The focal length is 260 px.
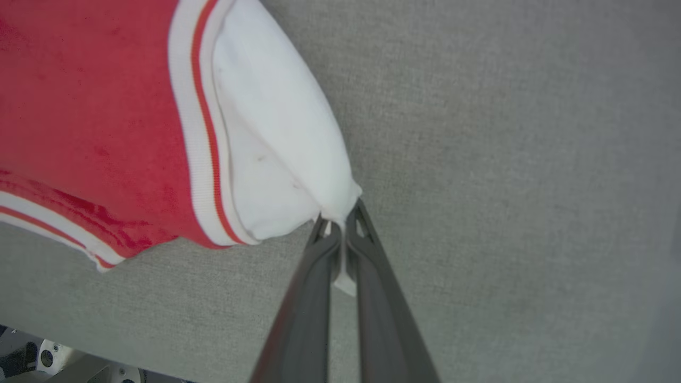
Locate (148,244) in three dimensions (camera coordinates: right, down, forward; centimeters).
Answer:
(-11.2, 3.3, 15.0)

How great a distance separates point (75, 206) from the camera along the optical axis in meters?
0.150

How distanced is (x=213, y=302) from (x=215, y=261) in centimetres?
2.3

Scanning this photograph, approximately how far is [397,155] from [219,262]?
11.8 centimetres

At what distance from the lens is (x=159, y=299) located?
5.89 inches

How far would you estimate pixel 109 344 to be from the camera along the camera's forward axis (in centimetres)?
16.2

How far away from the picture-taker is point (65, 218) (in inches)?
5.77

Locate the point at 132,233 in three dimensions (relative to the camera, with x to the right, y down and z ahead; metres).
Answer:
(-0.122, 0.027, 0.151)

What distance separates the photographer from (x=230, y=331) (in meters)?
0.148

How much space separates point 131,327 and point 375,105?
0.646 feet

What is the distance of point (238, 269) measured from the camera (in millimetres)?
146

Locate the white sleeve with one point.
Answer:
[266, 133]

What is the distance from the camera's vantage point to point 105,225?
15.0cm

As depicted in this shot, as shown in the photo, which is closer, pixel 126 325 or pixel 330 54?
pixel 330 54

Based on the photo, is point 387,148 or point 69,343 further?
point 69,343

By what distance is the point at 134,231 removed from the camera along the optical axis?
0.151m

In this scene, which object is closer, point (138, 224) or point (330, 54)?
point (330, 54)

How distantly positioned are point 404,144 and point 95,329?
224 mm
